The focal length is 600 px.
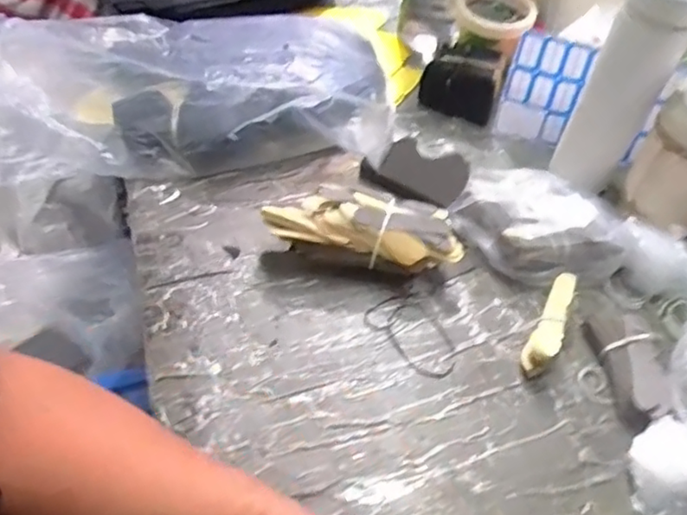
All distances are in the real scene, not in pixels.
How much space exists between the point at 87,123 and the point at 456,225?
379 millimetres

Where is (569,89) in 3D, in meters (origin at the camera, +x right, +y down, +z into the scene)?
(0.240, -0.178, 0.624)

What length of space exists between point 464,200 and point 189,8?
0.421m

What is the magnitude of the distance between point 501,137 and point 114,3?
487 mm

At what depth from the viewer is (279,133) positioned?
603mm

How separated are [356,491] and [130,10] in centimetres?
59.6

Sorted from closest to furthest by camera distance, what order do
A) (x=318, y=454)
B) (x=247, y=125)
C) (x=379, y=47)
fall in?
(x=318, y=454)
(x=247, y=125)
(x=379, y=47)

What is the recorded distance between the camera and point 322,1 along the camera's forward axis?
81.6 centimetres

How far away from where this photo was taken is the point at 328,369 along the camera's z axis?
497 mm

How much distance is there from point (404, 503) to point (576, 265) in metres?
0.258

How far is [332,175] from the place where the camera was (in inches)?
24.99

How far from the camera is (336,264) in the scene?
55.4 centimetres

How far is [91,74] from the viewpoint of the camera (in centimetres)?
62.9

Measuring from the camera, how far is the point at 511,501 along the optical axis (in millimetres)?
439

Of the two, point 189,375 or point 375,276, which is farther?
point 375,276

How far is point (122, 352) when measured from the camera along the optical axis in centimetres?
80.0

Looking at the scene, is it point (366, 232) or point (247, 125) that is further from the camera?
point (247, 125)

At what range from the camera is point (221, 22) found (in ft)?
2.331

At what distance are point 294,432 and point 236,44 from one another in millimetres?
430

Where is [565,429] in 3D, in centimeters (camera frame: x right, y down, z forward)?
(17.4, 13.4, 47.5)

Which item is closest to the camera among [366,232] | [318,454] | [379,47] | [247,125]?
[318,454]

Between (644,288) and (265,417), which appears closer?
(265,417)

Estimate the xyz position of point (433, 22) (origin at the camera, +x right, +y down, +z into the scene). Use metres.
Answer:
(0.114, -0.295, 0.740)
